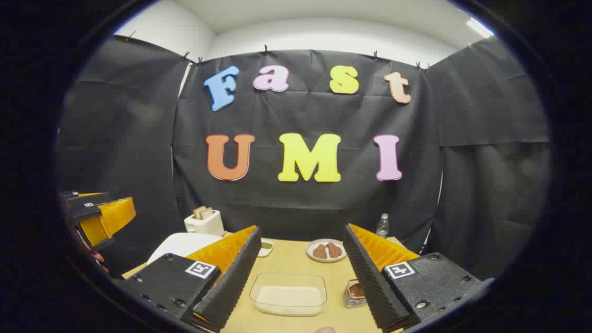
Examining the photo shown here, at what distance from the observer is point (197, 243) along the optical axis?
451mm

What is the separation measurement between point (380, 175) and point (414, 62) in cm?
131.9

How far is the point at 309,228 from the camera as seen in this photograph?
939mm

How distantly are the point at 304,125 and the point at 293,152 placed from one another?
20.0 centimetres

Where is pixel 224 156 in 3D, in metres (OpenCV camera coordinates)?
(-0.448, -0.068, 0.974)

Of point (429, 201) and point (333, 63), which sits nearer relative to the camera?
point (429, 201)

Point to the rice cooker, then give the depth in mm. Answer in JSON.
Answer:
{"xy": [182, 245], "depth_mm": 411}

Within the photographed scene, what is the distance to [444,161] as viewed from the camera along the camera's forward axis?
85.0cm

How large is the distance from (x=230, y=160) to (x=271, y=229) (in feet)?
1.756

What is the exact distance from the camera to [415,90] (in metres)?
0.945

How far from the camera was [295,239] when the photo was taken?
3.079ft

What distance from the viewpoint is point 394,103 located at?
96.8cm

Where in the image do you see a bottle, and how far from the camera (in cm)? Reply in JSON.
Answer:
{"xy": [382, 225], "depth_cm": 66.8}

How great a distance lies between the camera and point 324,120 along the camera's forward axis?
992 millimetres

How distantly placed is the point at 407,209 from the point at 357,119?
763 millimetres

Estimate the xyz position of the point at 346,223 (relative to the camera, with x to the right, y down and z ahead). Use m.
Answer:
(0.303, 0.390, 0.928)

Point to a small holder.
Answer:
(355,292)

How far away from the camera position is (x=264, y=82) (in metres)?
0.985
